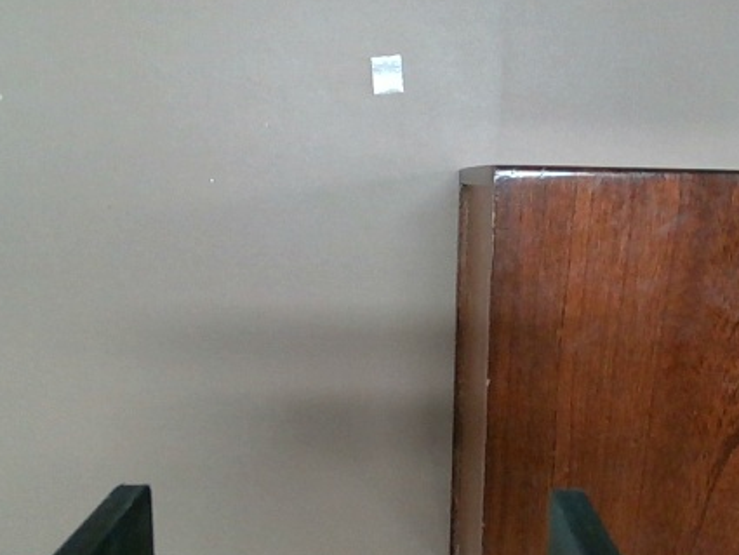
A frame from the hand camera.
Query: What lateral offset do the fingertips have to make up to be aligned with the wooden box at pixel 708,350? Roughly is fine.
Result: 17 cm right
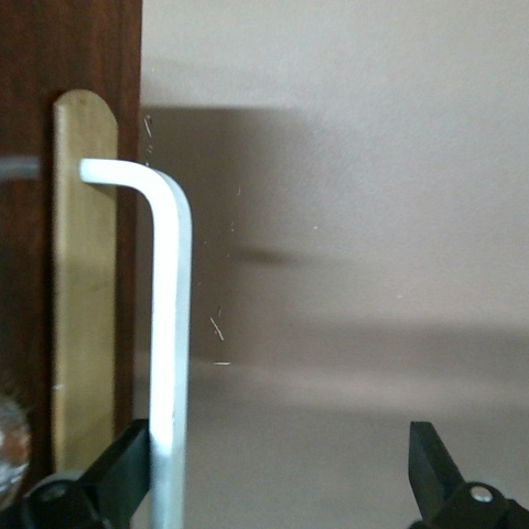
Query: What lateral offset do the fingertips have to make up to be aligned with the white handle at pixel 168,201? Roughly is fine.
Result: 3 cm left
